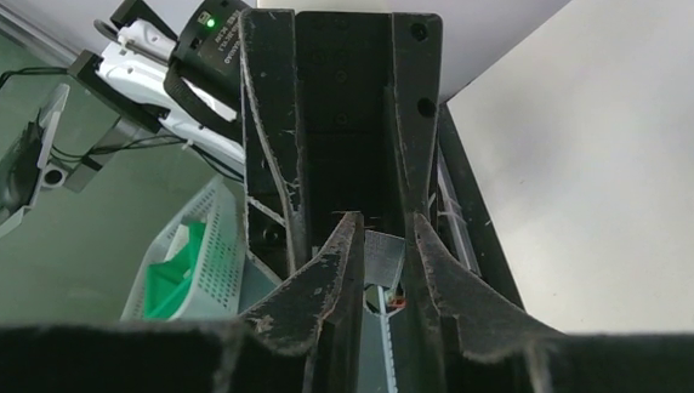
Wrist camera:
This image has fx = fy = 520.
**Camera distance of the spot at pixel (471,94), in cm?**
72cm

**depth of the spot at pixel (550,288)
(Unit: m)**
0.47m

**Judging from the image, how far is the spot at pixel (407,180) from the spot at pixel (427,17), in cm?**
7cm

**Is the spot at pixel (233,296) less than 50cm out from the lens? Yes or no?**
no

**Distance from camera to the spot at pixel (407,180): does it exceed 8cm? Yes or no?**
yes

